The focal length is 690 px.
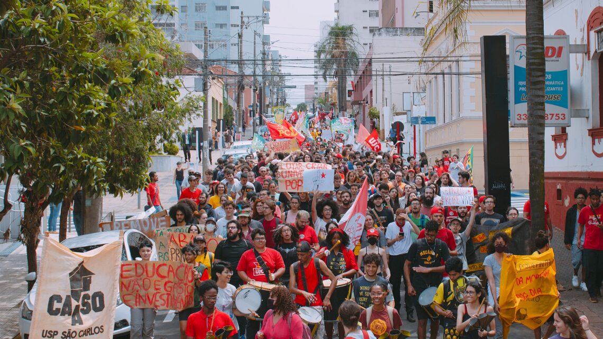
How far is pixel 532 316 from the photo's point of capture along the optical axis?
832 cm

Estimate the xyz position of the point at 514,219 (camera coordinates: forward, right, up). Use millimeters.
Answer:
(11172, 3449, -803)

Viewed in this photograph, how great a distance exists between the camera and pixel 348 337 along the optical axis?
6375 mm

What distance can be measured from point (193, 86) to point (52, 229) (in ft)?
98.4

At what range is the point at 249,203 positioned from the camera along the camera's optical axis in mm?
12438

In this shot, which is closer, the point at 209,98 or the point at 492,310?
the point at 492,310

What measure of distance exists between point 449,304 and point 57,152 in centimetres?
570

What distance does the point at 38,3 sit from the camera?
30.6 ft

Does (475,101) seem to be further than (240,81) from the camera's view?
No

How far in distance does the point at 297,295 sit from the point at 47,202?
16.1ft

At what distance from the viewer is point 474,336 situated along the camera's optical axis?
7.72 meters

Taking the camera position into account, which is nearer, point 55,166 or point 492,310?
point 492,310

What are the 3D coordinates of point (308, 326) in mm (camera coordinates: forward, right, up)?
(7766, 74, -1759)

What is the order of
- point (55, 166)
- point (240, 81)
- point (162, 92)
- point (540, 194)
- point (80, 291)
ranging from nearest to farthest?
point (80, 291) → point (55, 166) → point (540, 194) → point (162, 92) → point (240, 81)

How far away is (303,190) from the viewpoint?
1304 centimetres

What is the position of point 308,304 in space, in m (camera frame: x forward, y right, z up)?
(8.67, 0.09, -1.69)

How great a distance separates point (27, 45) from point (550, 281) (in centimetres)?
738

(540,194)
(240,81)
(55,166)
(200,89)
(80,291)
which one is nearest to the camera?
(80,291)

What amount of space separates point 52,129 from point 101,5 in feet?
8.36

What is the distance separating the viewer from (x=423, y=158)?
2239 centimetres

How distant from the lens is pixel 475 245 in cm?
1102

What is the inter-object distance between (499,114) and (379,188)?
278cm

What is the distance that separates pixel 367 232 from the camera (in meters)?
9.84
